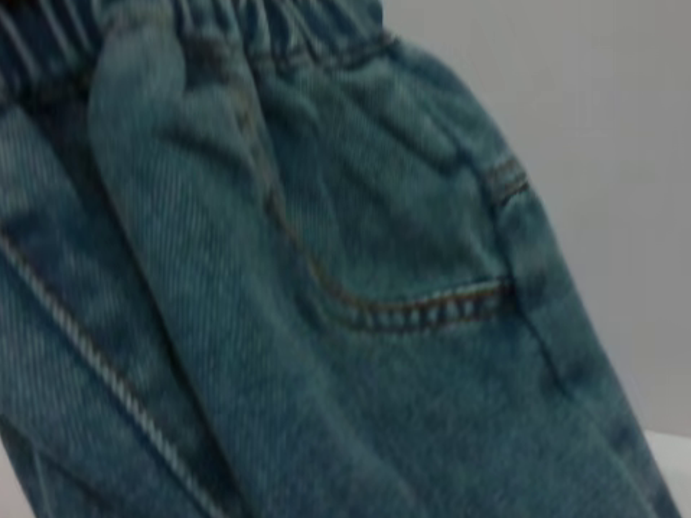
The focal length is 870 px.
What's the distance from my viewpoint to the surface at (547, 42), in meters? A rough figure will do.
0.37 m.
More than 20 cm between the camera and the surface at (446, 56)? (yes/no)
Yes.
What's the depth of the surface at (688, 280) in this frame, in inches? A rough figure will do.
15 in.
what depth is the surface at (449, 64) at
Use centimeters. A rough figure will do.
40 cm.
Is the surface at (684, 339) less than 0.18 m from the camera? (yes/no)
No.
